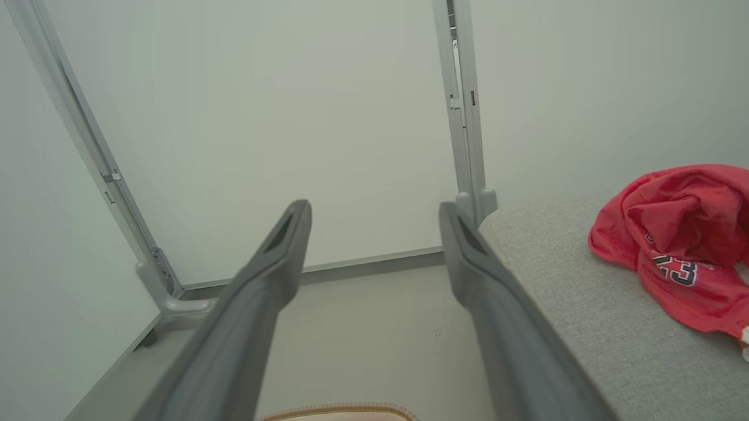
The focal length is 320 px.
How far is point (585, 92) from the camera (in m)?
0.754
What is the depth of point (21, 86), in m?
0.676
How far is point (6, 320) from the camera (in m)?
0.573
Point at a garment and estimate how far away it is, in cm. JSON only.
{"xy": [691, 221], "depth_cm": 26.6}
